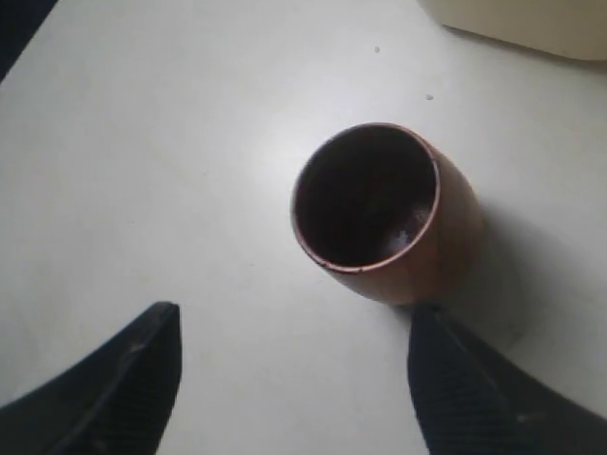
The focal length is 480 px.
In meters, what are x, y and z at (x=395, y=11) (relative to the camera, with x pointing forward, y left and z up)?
(0.323, -0.063, 0.148)

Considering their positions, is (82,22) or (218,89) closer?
(218,89)

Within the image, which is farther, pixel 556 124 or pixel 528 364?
pixel 556 124

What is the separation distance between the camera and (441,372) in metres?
0.100

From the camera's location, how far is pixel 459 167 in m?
0.264

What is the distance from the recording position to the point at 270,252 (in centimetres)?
31.1

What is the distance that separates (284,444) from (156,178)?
231 mm

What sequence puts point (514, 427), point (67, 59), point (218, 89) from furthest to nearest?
point (67, 59) > point (218, 89) > point (514, 427)

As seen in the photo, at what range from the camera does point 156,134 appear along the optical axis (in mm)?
413

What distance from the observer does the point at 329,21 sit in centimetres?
35.1

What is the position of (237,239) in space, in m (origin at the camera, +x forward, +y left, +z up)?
(0.329, 0.045, -0.008)

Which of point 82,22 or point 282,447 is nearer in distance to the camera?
point 282,447

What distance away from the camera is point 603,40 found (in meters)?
0.222

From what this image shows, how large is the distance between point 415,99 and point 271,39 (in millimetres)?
146

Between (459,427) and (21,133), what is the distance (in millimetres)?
584

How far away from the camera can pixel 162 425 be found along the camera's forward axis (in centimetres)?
10.8

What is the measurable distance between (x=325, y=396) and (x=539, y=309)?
0.381ft

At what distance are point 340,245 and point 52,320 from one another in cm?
28.4

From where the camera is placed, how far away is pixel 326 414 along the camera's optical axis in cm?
25.9

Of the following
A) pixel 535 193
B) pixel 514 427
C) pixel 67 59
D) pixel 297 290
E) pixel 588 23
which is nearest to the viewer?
pixel 514 427

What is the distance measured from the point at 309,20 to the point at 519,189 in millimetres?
210

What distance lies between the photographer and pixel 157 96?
0.430 m

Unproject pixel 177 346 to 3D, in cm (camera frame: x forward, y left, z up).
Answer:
(11.6, 3.0, -2.8)
